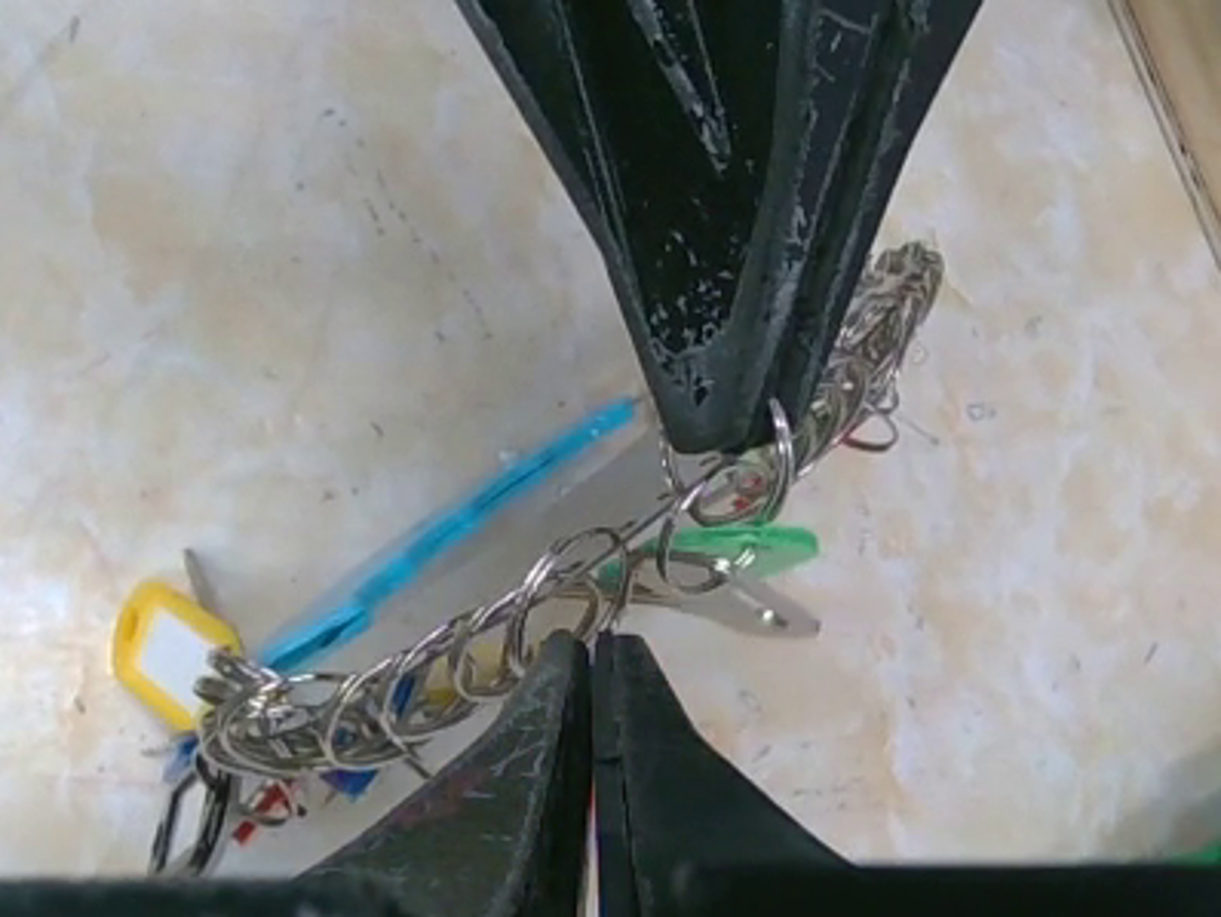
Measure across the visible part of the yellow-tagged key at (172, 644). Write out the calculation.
Real size: about 2.2 cm
Edges: (141, 696), (198, 602)
Apparent size = sqrt((198 - 141)^2 + (696 - 602)^2) = 110 px
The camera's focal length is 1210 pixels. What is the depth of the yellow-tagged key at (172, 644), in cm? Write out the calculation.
Distance = focal length * real size / apparent size = 1210 * 2.2 / 110 = 24.2 cm
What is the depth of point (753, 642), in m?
0.31
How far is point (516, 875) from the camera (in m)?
0.07
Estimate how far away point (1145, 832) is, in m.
0.35
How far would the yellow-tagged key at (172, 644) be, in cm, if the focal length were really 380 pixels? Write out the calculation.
Distance = focal length * real size / apparent size = 380 * 2.2 / 110 = 7.6 cm
